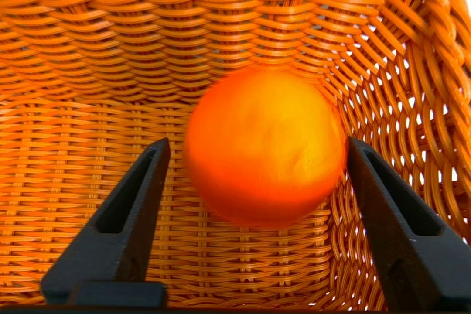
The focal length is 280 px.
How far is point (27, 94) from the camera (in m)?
0.191
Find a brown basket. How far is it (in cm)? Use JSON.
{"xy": [82, 74], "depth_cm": 17.6}
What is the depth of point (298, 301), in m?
0.173
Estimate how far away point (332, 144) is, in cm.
11.7
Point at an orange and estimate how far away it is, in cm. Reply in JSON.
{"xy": [264, 144], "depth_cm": 11.0}
